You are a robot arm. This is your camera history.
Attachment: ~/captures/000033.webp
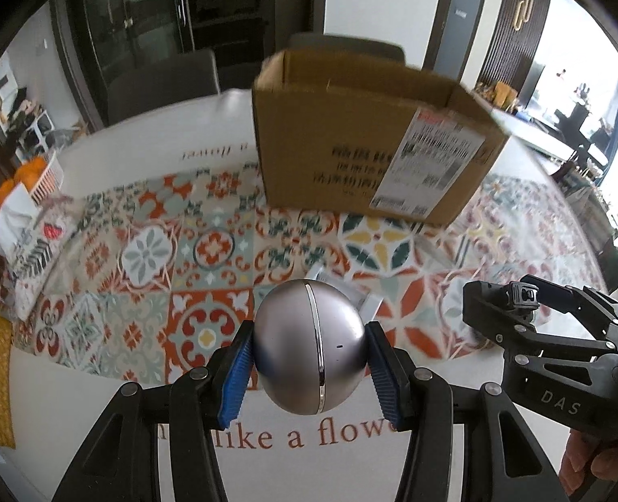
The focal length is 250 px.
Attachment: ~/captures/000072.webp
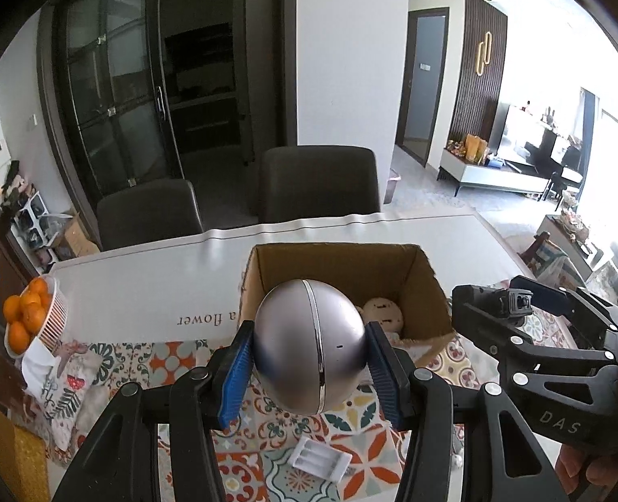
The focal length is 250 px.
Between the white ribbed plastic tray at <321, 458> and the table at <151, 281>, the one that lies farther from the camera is the table.
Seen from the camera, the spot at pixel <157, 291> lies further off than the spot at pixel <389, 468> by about 22.9 cm.
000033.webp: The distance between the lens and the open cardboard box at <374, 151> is 20.9 cm.
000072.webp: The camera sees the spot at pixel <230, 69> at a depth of 243.8 cm.
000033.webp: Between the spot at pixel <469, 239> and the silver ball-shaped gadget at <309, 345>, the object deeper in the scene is the spot at pixel <469, 239>.
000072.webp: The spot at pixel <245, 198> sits 208.3 cm from the camera.
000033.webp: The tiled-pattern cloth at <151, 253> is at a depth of 26.2 cm.
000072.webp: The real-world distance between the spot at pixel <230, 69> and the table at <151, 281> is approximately 315.5 cm.
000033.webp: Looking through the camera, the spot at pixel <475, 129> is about 16.5 cm away.
